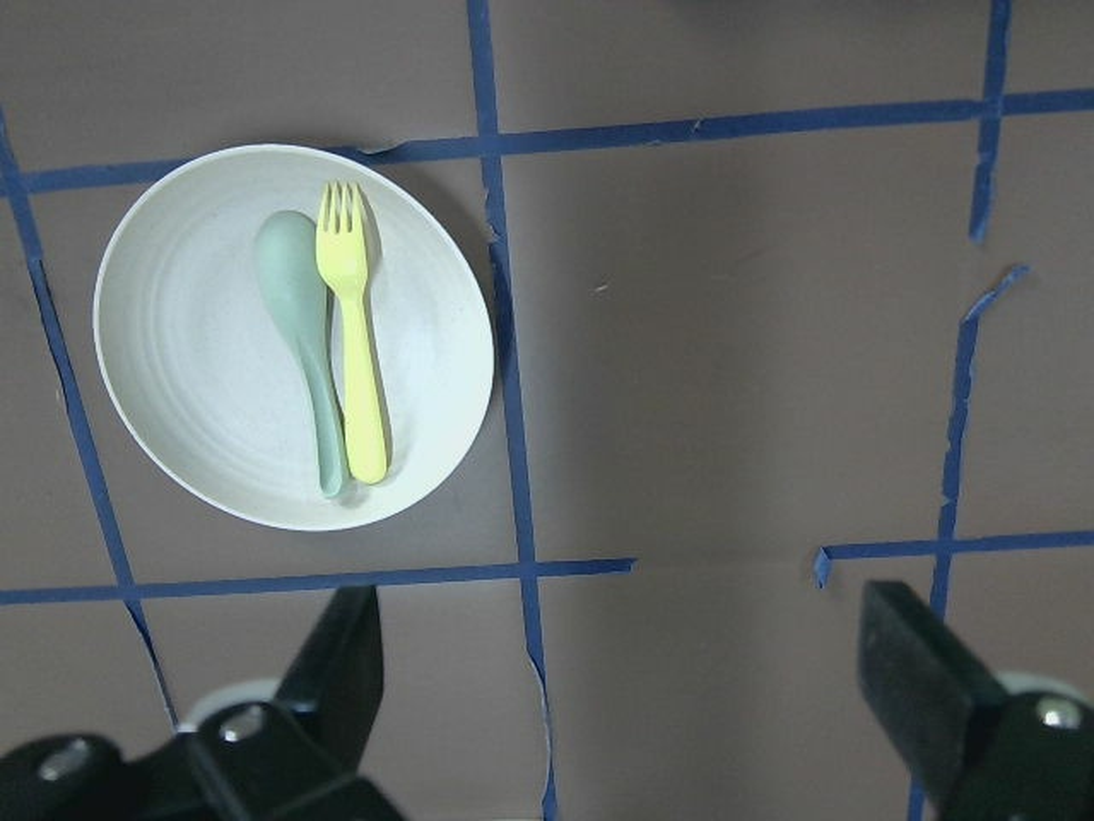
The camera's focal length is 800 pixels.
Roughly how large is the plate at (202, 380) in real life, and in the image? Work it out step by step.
Physical span ≈ 19.7 cm
Opposite edges: (108, 246), (478, 431)
Span in pixels = sqrt((478 - 108)^2 + (431 - 246)^2) = 414 px
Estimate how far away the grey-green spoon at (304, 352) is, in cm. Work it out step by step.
Physical span ≈ 14.9 cm
Opposite edges: (279, 212), (331, 496)
Span in pixels = sqrt((331 - 279)^2 + (496 - 212)^2) = 289 px
Depth = focal length * physical span / span in pixels = 800 * 14.9 / 289 = 41.2 cm
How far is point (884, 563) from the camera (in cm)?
46.1
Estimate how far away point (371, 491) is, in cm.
43.6
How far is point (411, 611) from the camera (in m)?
0.478
